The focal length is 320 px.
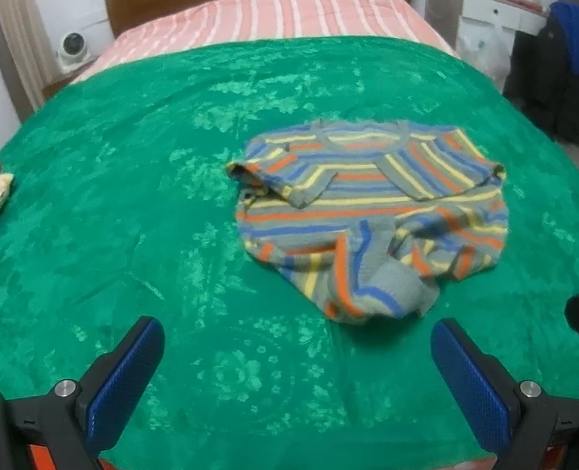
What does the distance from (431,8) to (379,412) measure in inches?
77.71

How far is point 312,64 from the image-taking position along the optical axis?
0.75 m

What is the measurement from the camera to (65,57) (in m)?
1.44

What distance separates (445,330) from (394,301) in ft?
0.48

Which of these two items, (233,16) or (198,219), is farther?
(233,16)

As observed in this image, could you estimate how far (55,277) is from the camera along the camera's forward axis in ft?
1.11

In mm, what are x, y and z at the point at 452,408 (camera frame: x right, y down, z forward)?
(145, 158, 227)

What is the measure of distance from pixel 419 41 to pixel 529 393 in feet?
4.23

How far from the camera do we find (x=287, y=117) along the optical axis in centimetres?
55.5

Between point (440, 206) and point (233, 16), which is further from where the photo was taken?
point (233, 16)

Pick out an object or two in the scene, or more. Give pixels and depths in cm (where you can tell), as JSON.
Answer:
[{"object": "small striped sweater", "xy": [371, 218]}, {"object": "green bedspread", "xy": [134, 207], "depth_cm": 41.6}, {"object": "chair", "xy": [563, 68]}]

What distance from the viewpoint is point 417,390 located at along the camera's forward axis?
0.800 feet

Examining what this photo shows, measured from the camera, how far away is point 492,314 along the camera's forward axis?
286 mm

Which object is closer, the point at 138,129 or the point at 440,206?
the point at 440,206

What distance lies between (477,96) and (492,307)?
56.5 centimetres

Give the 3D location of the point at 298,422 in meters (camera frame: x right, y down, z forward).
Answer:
(0.007, 0.159, 0.234)

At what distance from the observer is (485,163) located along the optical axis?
1.391ft

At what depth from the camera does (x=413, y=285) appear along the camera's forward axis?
0.25 metres
